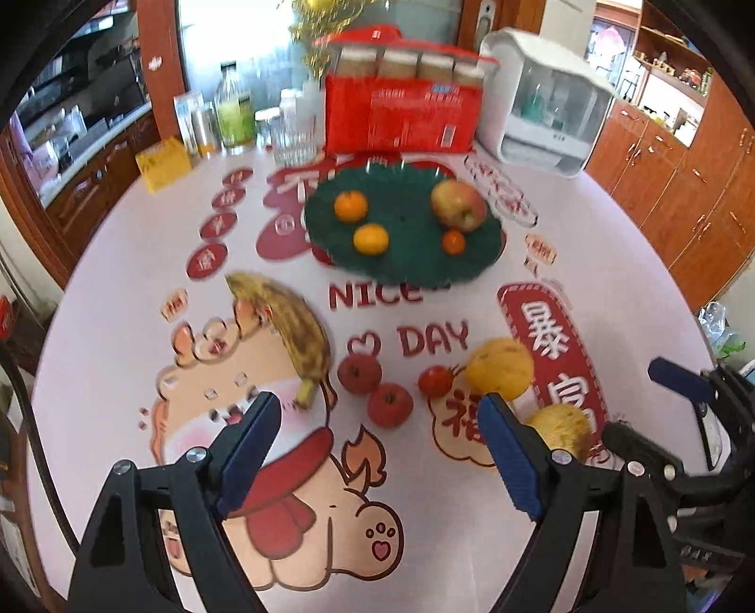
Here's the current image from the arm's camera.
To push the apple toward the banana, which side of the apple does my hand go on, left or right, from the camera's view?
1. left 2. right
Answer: 2. right
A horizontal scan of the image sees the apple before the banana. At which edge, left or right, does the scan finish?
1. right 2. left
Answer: 2. left
